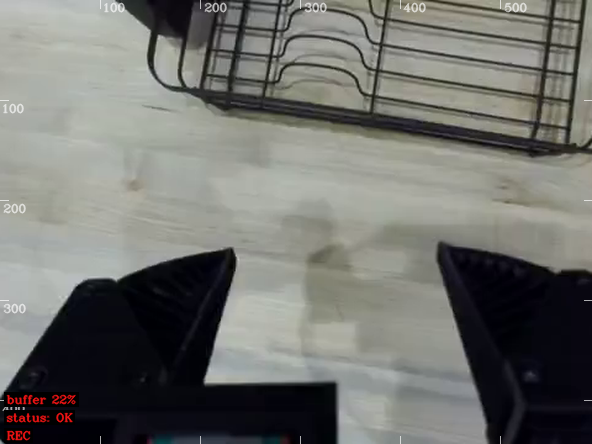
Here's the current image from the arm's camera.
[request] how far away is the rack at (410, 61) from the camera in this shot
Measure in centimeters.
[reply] 45.7
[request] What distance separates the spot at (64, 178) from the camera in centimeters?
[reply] 49.1
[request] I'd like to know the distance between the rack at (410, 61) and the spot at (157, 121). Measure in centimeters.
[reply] 27.1
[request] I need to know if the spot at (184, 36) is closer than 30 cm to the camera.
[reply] nope
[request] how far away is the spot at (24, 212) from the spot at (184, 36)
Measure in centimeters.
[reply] 24.9
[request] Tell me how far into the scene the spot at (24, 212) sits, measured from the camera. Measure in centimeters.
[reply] 49.4
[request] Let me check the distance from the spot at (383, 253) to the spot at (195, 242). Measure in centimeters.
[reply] 19.1
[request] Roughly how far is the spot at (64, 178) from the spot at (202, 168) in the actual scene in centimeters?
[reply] 14.7
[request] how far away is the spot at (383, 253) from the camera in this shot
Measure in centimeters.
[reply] 44.8
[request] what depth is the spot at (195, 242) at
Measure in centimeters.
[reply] 47.0
